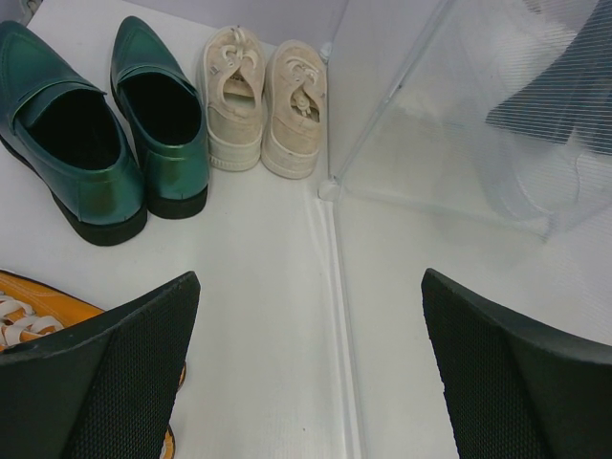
Should the robot move its gripper left or right to line up with the cream sneakers located at (231,126)?
A) right
B) left
B)
For moving the orange sneaker located at (30,316) to the cream sneakers located at (231,126), state the direction in the image: up or down.
A) down
B) up
B)
Camera-relative depth: does the orange sneaker located at (30,316) move closer or farther to get to the cream sneakers located at (231,126)?
A) closer
B) farther
B)
Without moving the gripper, would the orange sneaker located at (30,316) need to be moved left to get in line with it?
A) No
B) Yes
A)
